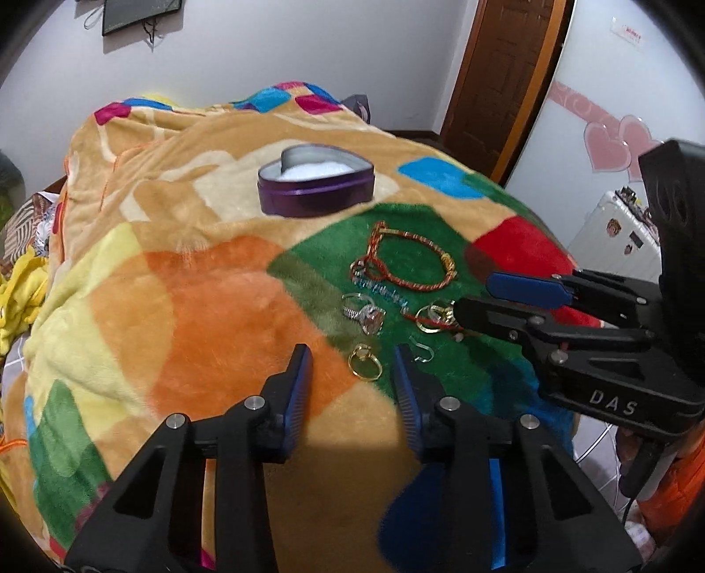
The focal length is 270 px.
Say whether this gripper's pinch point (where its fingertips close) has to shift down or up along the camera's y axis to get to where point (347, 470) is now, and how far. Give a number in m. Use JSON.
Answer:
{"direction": "down", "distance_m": 0.040}

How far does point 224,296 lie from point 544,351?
0.481 ft

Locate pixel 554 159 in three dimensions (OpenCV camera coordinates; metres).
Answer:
(0.836, -0.518, 0.807)

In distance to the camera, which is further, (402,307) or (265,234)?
(265,234)

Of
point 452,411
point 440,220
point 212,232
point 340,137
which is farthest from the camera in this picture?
point 340,137

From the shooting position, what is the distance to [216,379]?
0.325 feet

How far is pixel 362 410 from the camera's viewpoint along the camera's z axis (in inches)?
4.41

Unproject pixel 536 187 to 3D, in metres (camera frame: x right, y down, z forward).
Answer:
(0.806, -0.424, 0.940)

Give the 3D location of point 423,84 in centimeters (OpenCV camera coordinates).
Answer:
(52.6, -149.4, 157.9)

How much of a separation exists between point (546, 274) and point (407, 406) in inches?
7.91

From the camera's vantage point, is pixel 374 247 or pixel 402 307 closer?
pixel 402 307

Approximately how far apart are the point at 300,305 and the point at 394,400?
71 millimetres

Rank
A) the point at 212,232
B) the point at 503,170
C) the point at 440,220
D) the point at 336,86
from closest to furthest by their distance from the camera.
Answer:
the point at 212,232, the point at 440,220, the point at 503,170, the point at 336,86

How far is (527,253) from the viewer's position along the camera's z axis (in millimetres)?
211

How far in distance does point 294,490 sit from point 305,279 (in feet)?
0.399

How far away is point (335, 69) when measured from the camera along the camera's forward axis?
1229mm

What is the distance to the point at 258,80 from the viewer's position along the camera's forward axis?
1072 mm

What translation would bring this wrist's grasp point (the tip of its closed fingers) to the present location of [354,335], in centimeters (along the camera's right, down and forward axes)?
(0.1, -0.7, 1.4)

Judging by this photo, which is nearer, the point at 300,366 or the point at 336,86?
the point at 300,366

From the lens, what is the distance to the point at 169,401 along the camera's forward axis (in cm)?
8.9

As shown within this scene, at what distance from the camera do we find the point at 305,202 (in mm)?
205

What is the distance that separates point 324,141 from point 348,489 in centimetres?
35.7

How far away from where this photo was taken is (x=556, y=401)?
2.71 inches

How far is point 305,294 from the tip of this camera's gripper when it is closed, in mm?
49

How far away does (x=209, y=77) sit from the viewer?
908 mm

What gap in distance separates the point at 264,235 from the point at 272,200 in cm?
3.2

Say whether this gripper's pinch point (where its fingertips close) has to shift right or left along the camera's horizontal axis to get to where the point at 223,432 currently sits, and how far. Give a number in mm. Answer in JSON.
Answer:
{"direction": "left", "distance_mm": 36}
